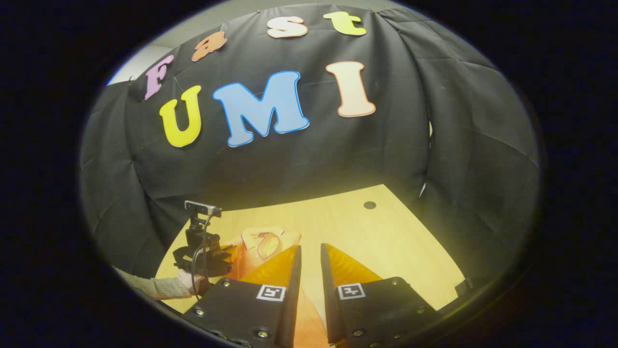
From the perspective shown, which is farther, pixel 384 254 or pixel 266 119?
pixel 266 119

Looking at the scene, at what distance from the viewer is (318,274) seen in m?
0.356

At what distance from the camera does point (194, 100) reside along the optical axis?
1.567ft

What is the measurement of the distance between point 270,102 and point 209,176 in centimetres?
48.4

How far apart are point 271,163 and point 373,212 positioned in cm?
49.3

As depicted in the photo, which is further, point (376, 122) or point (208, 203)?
point (208, 203)

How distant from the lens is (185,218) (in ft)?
2.388

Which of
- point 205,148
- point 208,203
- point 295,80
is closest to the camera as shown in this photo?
point 295,80

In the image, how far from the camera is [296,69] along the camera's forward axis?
500mm

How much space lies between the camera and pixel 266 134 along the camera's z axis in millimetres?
608

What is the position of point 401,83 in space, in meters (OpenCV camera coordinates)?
(0.425, -0.499, 0.491)

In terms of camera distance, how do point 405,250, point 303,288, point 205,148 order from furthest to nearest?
point 205,148 → point 405,250 → point 303,288

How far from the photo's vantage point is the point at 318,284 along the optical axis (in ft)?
1.050

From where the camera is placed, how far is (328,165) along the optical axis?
2.281ft

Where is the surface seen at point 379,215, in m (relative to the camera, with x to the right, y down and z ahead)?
(0.272, 0.166, 0.549)

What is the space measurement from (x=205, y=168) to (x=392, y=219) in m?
0.856

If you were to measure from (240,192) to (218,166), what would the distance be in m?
0.180

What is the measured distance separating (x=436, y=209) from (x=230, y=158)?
100.8cm

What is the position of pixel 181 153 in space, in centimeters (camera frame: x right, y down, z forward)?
(-64.1, -14.1, 56.5)

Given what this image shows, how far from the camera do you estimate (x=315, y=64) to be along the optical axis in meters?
0.495

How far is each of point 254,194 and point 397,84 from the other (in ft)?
2.989

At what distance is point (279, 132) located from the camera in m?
0.612
